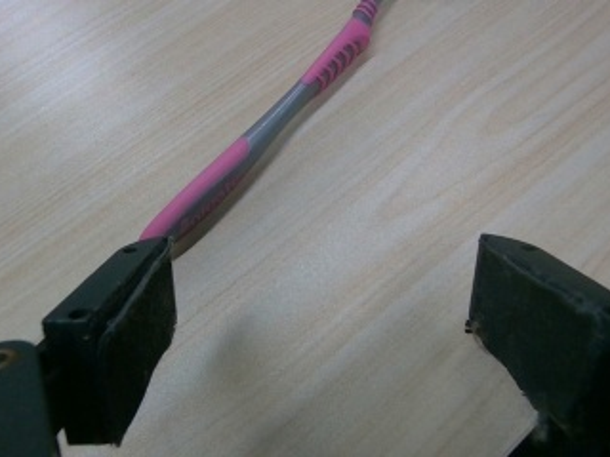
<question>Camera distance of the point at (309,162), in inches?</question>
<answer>5.8 inches</answer>
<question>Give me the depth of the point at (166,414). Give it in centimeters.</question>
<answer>11.7 centimeters</answer>
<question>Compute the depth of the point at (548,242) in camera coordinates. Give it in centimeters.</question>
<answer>12.4 centimeters</answer>
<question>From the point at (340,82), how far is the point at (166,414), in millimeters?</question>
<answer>130 millimeters</answer>
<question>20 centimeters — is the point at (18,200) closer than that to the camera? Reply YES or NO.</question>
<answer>YES</answer>
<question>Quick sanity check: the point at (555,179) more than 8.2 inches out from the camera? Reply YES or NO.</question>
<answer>NO</answer>
